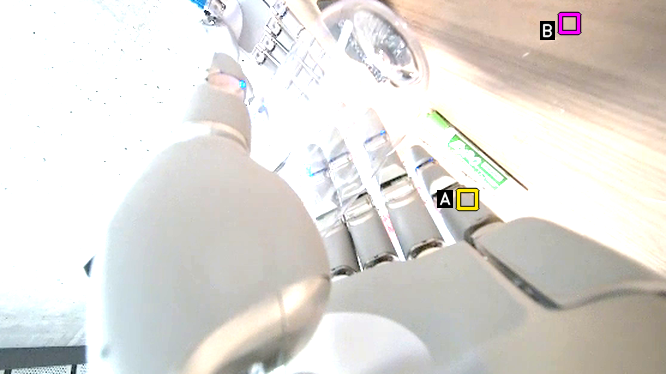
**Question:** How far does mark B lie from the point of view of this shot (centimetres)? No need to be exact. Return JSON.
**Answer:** {"value_cm": 11}

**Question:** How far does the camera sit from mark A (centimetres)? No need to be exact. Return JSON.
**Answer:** {"value_cm": 11}

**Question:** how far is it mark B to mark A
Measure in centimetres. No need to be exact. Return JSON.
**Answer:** {"value_cm": 8}

